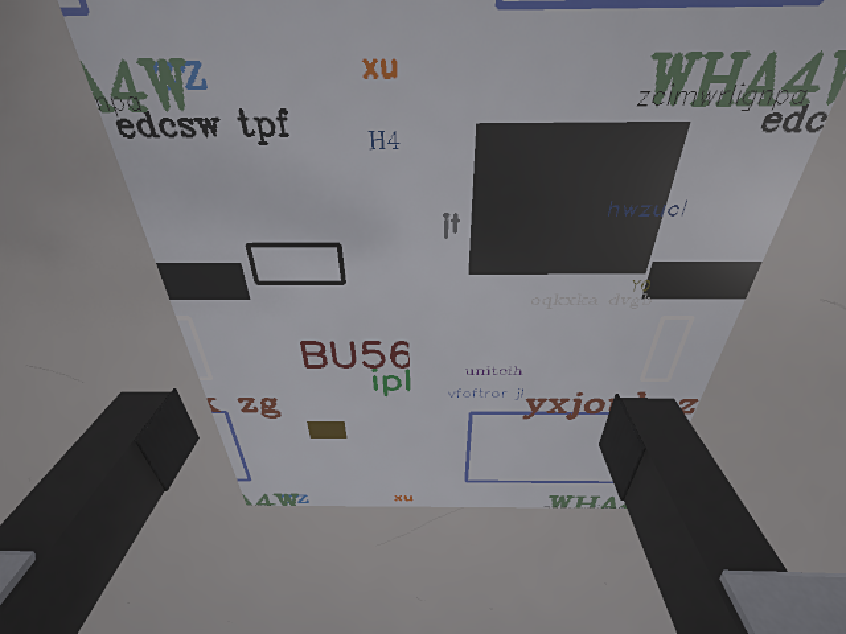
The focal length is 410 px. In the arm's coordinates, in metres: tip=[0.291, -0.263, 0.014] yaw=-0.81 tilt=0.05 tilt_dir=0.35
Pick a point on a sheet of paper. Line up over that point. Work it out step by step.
Sheet of paper: pixel (454, 219)
Spot straight below the gripper: (407, 289)
Error right in the image: about 0.016 m
Error up in the image: about 0.026 m
Image right, in the arm's axes = (cos(yaw), sin(yaw)) = (cos(-0.81), sin(-0.81)) = (0.689, -0.724)
Image up, in the arm's axes = (-sin(yaw), cos(yaw)) = (0.724, 0.689)
Move = error right * image right + error up * image up = 0.016 * (0.689, -0.724) + 0.026 * (0.724, 0.689) = (0.030, 0.006) m
New position = tip + move = (0.291, -0.263) + (0.030, 0.006) = (0.321, -0.257) m
Distance to move = sqrt(0.030^2 + 0.006^2) = 0.031 m
Lined up before the move (within 0.02 m)? 0.031 >= 0.02, so no
